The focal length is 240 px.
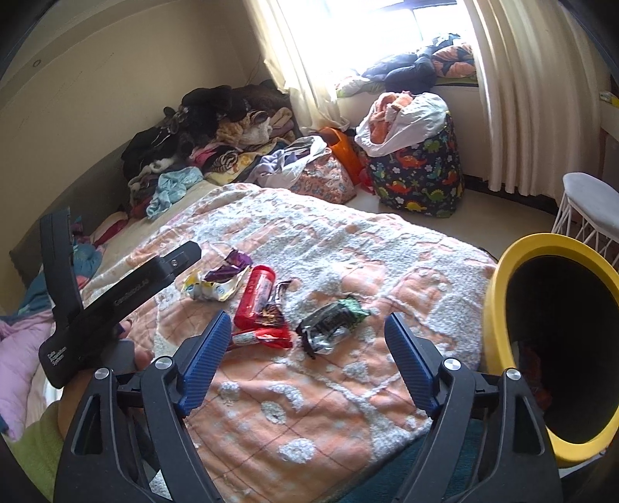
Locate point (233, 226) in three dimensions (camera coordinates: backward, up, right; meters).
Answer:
(-0.508, 0.062, -0.167)

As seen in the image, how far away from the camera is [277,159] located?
140.4 cm

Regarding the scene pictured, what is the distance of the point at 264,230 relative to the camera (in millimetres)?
436

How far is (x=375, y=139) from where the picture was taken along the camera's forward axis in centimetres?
99.0

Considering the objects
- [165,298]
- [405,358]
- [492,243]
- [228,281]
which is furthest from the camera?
[492,243]

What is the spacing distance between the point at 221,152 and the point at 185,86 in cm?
114.6

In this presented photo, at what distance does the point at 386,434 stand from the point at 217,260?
0.374 m

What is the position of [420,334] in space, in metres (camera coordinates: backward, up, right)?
(-0.206, -0.080, 0.111)

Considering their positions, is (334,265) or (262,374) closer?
(262,374)

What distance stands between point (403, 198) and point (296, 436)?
3.844 feet

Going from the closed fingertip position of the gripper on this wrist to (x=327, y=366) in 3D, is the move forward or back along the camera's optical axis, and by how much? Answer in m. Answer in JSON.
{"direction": "forward", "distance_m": 0.080}

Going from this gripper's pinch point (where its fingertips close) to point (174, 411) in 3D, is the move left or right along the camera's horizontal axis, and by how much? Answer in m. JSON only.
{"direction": "left", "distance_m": 0.041}

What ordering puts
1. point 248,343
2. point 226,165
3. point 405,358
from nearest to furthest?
point 405,358 → point 248,343 → point 226,165

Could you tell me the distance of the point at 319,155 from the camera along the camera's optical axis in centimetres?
134.4

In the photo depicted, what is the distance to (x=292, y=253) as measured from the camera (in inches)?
14.39

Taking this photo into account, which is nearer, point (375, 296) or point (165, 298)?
point (375, 296)

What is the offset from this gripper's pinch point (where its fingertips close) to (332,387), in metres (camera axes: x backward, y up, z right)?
(-0.062, -0.085, 0.021)

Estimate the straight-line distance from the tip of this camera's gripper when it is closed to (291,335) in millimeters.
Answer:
136

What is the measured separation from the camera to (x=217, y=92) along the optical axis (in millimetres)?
1333

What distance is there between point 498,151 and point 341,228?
3.412 ft

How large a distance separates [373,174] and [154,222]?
1.173 m

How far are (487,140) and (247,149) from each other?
5.139 feet

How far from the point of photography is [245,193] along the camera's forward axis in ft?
2.181

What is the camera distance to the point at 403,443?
5.55 inches

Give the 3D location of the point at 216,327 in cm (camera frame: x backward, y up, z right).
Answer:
(-9.8, -3.3, -4.1)

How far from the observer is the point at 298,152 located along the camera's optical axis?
138.9 centimetres

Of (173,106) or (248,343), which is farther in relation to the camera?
(173,106)
